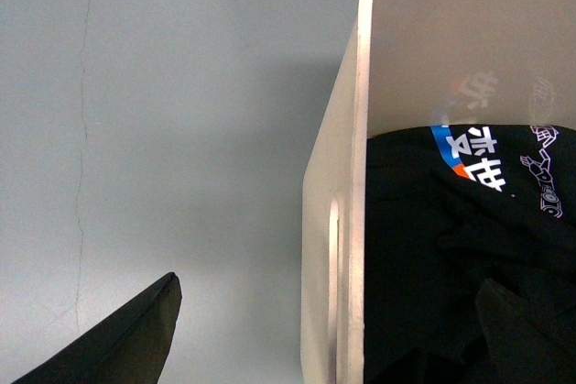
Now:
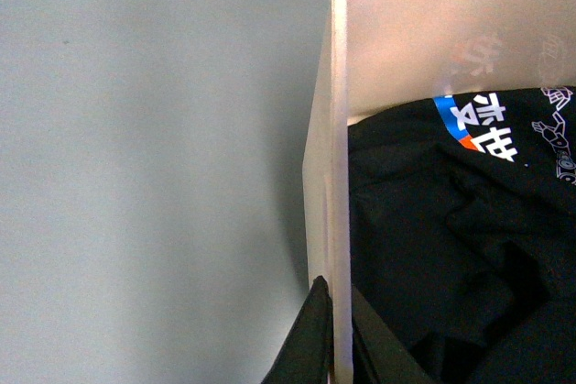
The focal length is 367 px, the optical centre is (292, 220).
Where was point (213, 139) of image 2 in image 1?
[196, 106]
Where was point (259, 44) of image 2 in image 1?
out of view
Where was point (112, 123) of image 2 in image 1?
[68, 80]
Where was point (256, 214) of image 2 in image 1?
[247, 199]
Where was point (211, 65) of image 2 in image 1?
[194, 13]
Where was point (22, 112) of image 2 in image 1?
out of view
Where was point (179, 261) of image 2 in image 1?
[153, 254]
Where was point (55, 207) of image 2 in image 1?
out of view
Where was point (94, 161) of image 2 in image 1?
[46, 128]
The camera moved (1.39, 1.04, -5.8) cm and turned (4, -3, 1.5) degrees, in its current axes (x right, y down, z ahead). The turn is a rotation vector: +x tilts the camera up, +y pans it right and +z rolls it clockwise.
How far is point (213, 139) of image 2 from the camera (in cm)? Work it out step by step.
Match in image 1: (196, 106)
Lens distortion: small
Without the rotation = (196, 106) rotated by (-4, 3, -1.5) degrees = (215, 137)
Parallax in x = 215 − 213 = 2 px, too small to triangulate
Depth by eye ≈ 37.1 cm
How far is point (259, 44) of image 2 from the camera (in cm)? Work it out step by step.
Match in image 1: out of view, so can't triangulate
Depth by eye ≈ 38.9 cm
